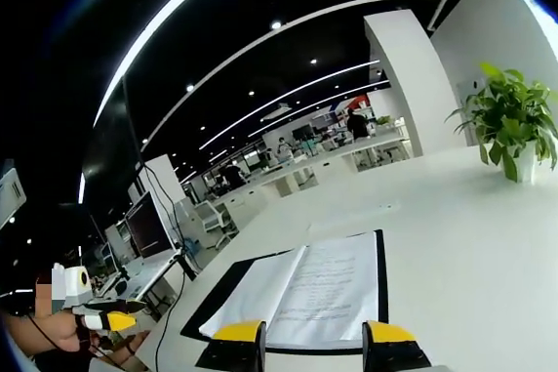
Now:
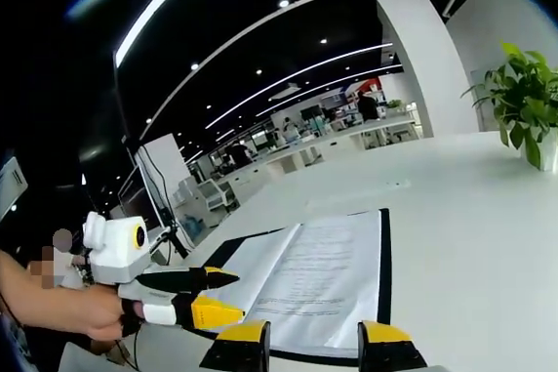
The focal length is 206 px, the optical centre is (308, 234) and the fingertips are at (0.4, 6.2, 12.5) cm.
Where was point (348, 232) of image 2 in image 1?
[349, 252]
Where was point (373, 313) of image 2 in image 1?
[374, 316]
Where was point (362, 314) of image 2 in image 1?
[366, 316]
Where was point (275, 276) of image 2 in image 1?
[291, 291]
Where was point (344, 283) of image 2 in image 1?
[350, 293]
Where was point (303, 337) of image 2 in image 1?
[322, 335]
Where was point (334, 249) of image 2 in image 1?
[339, 266]
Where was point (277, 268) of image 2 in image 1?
[291, 284]
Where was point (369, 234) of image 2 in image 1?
[367, 253]
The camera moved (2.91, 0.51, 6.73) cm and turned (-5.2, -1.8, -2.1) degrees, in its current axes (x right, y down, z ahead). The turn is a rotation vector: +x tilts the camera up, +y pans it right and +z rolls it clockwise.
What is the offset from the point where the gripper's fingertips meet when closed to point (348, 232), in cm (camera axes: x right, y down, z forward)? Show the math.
Match in image 1: (349, 252)
Lens distortion: small
With the camera's turn undone = (349, 252) rotated by (5.2, 1.8, 2.1) degrees = (355, 235)
Disparity in x = 355 - 348 = 7 px, too small to triangulate
Estimated depth ≈ 37.1 cm
Right of the camera = (x - centre x) · depth / focal length = (348 - 308) · 37.1 / 206 = 7.2 cm
Down from the camera = (y - centre y) · depth / focal length = (232 - 234) · 37.1 / 206 = -0.4 cm
Offset = (right, down, depth) - fingertips = (7.2, -0.4, 37.1) - (0.4, 6.2, 12.5) = (6.8, -6.6, 24.6) cm
If I closed now, would that point be between the fingertips? no
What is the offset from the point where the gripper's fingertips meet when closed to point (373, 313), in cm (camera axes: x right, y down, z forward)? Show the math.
Match in image 1: (374, 316)
Lens distortion: too large to triangulate
Estimated depth ≈ 20.8 cm
Right of the camera ≈ 7.1 cm
Down from the camera ≈ 8.7 cm
Offset = (right, down, depth) - fingertips = (7.1, 8.7, 20.8) - (0.4, 6.2, 12.5) = (6.7, 2.5, 8.3) cm
If I closed now, would that point be between the fingertips? no
